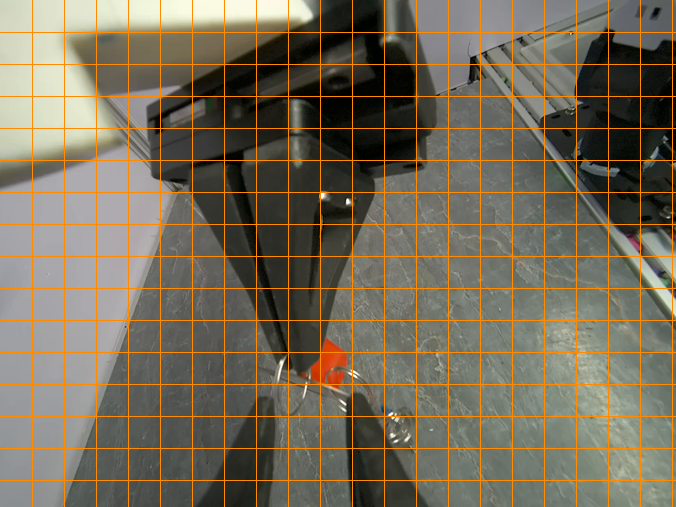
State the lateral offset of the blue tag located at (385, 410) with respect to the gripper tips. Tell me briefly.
From here, 0.086m to the right.
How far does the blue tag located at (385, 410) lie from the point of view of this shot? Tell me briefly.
Looks like 0.295m.
